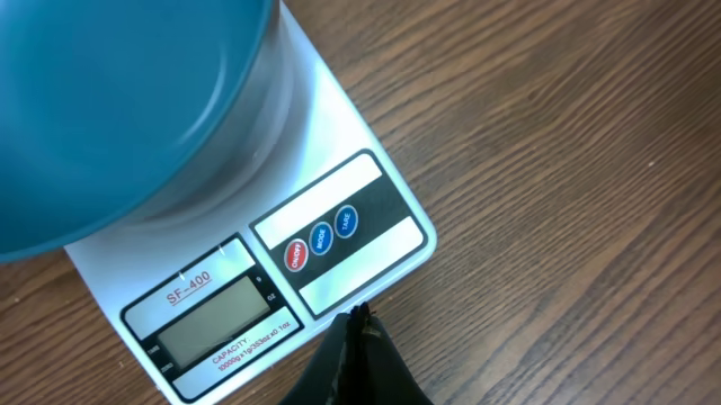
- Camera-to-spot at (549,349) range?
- 7.5 inches.
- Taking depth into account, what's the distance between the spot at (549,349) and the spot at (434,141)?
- 4.9 inches.
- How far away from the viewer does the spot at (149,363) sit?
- 6.7 inches.
